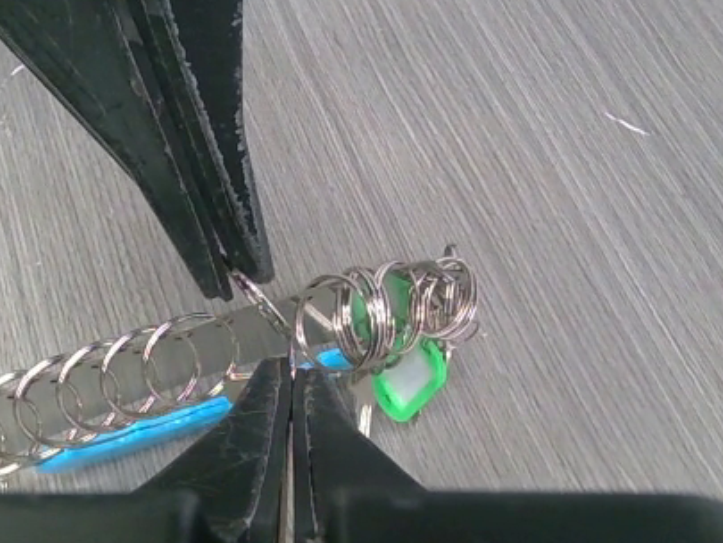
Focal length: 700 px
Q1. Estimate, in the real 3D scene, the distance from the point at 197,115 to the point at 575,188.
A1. Just about 26.4 centimetres.

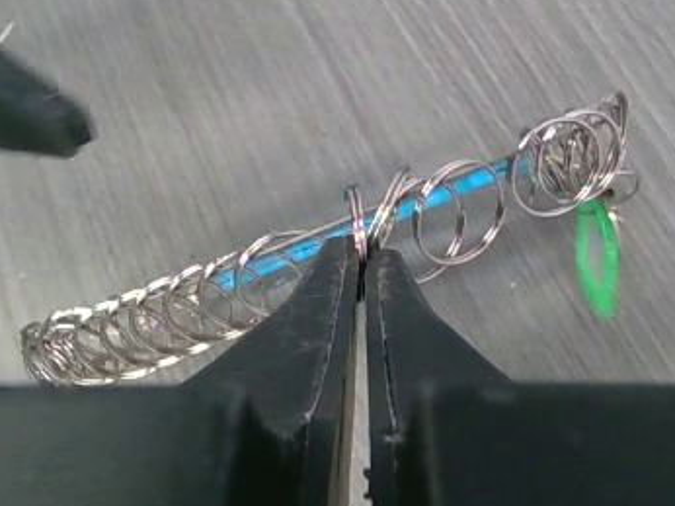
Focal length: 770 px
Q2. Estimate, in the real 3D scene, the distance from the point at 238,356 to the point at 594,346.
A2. Just about 20.1 centimetres.

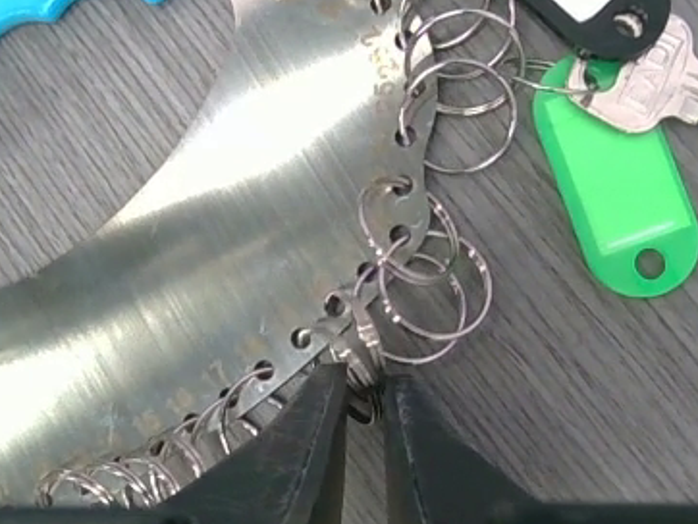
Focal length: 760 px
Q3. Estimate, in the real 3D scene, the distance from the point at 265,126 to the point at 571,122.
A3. Just about 6.1 centimetres.

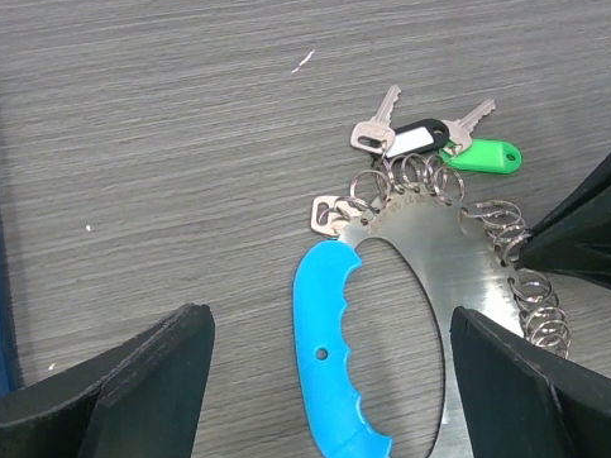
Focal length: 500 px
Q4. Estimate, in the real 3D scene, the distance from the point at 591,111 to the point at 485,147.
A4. Just about 8.0 centimetres.

